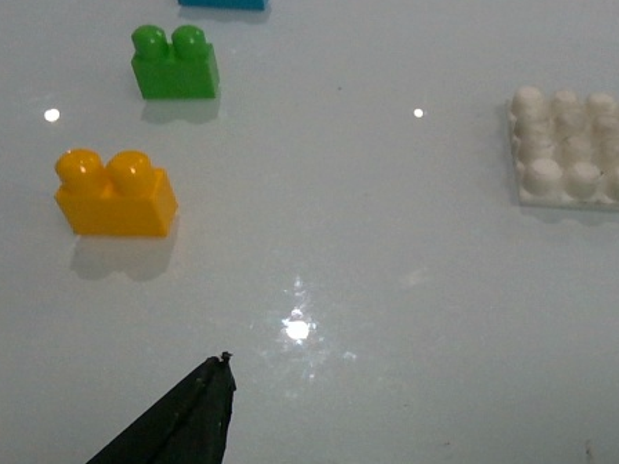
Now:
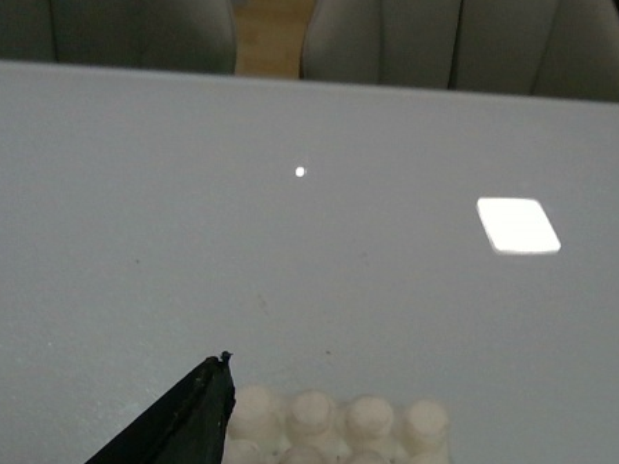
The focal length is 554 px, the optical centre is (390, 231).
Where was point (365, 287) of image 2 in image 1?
[581, 60]
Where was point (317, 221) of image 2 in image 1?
[539, 25]
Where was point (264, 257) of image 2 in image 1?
[509, 41]
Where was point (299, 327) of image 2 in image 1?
[542, 76]
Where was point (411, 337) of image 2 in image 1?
[617, 85]
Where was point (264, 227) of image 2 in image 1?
[504, 26]
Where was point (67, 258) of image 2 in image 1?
[386, 36]
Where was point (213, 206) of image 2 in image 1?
[466, 14]
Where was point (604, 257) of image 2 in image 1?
out of view
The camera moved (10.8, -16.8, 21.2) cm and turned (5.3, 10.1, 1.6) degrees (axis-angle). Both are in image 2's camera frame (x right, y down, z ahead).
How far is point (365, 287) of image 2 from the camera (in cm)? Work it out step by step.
In image 1: (581, 60)
Lens distortion: small
With the camera's turn undone = (581, 60) rotated by (-5.3, -10.1, -1.6) degrees = (470, 117)
Disparity in y = 117 - 287 = -170 px
Pixels from centre = 117 - 231 = -114 px
Depth = (focal length * move down - pixels from centre * move ahead) / disparity = (554 * (-16.8) - (-114) * 21.2) / (-170) = (-9307.2 - (-2416.8)) / (-170) = -6890.4 / (-170) = 40.5 cm
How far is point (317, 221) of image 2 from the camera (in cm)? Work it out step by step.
In image 1: (539, 25)
Lens distortion: small
With the camera's turn undone = (539, 25) rotated by (-5.3, -10.1, -1.6) degrees = (430, 84)
Disparity in y = 84 - 221 = -137 px
Pixels from centre = 84 - 231 = -147 px
Depth = (focal length * move down - pixels from centre * move ahead) / disparity = (554 * (-16.8) - (-147) * 21.2) / (-137) = (-9307.2 - (-3116.4)) / (-137) = -6190.8 / (-137) = 45.2 cm
